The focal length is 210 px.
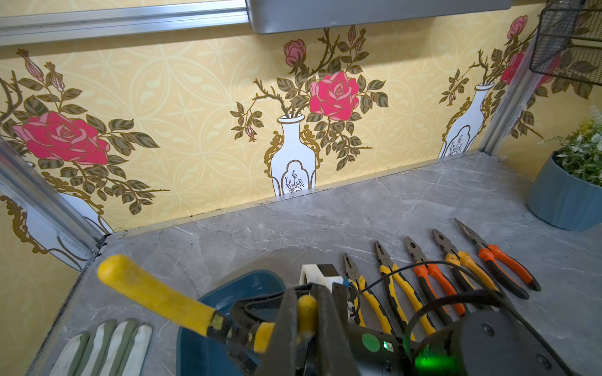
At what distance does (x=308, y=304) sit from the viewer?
8.2 centimetres

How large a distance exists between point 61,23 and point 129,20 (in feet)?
0.290

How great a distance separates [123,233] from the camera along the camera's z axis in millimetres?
541

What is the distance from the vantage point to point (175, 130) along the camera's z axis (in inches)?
17.53

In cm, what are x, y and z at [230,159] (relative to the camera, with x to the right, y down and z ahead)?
(-17.6, -5.1, 51.8)

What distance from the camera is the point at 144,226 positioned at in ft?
1.825

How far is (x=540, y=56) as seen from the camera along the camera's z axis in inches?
21.09

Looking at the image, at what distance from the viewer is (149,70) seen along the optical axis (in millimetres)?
376

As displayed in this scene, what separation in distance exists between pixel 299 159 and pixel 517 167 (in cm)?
64.2

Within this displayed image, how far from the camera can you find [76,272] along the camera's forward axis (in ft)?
1.610

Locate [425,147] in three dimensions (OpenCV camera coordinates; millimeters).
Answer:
(385, -103, 661)

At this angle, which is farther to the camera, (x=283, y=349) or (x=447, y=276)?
(x=447, y=276)

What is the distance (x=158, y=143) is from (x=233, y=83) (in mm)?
204

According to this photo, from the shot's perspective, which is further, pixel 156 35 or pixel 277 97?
pixel 277 97

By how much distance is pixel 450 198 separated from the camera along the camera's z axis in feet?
1.788

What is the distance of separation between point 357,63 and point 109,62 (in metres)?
0.467

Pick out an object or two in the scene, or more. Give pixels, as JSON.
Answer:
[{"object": "yellow-handled plier", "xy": [153, 293]}]

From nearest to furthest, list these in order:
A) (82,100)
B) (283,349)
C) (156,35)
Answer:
(283,349), (156,35), (82,100)
